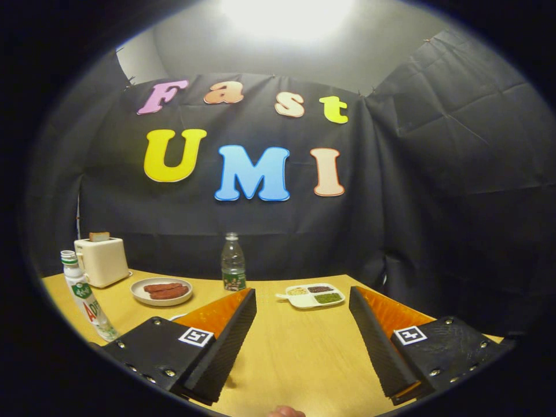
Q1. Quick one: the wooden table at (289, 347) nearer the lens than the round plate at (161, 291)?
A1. Yes.

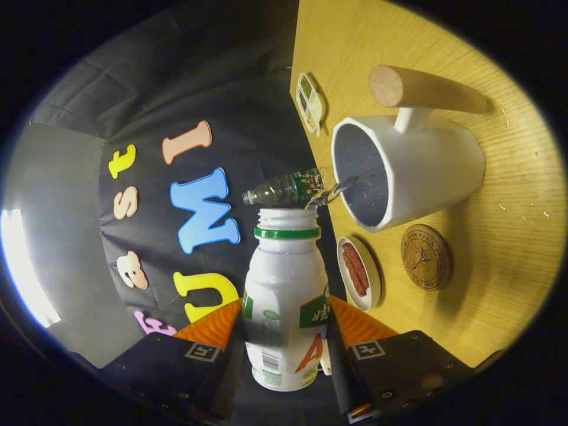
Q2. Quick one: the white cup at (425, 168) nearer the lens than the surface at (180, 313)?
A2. Yes.

